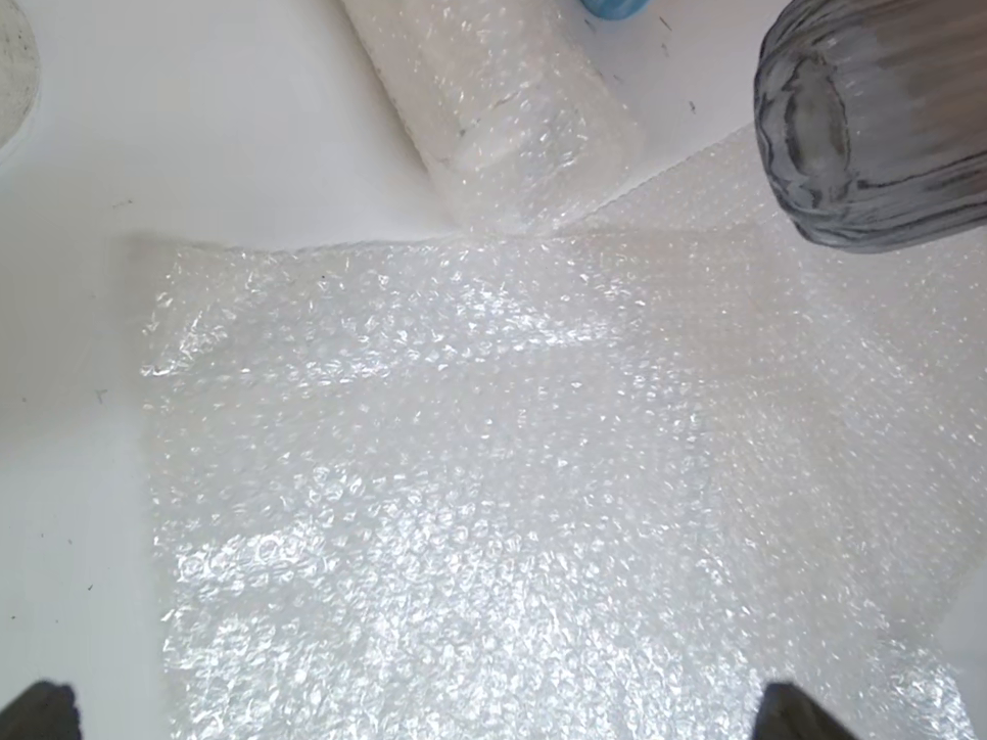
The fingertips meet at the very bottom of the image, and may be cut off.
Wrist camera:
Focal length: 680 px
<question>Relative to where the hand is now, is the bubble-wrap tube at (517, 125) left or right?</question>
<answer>right</answer>
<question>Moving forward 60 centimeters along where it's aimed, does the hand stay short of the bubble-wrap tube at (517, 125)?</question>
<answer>nope</answer>
